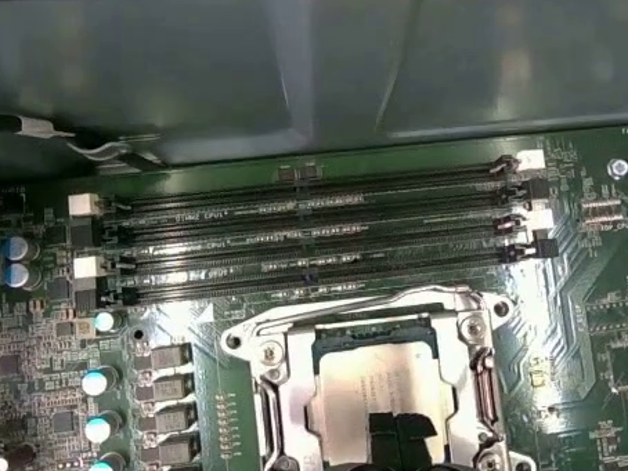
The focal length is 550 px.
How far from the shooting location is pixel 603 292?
7.52 inches

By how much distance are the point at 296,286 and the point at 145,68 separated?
0.09 metres

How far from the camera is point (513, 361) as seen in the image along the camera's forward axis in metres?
0.19

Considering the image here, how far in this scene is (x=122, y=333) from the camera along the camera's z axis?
19.3 cm

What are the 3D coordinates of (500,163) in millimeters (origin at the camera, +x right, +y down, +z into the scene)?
(66, -26, 190)

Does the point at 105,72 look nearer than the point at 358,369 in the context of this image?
Yes

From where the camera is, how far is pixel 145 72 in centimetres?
13.4

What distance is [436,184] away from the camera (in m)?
0.19

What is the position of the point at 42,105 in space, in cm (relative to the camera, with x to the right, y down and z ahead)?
(-7.0, -3.4, 14.8)

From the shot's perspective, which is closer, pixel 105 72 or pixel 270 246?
pixel 105 72

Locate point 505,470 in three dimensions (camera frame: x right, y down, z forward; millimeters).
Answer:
(65, 80, 181)

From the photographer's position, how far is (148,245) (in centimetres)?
19.3

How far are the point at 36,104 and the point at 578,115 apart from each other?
17.1cm

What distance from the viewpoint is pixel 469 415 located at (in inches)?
7.14

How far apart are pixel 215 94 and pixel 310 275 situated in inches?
2.81

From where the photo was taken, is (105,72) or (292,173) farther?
(292,173)

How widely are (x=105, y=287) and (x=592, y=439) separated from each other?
17.4 centimetres

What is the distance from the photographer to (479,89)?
154 mm

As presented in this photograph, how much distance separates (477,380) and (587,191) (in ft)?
0.27

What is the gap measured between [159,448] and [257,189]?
0.09 metres

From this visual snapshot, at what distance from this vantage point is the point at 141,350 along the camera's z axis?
0.19 meters
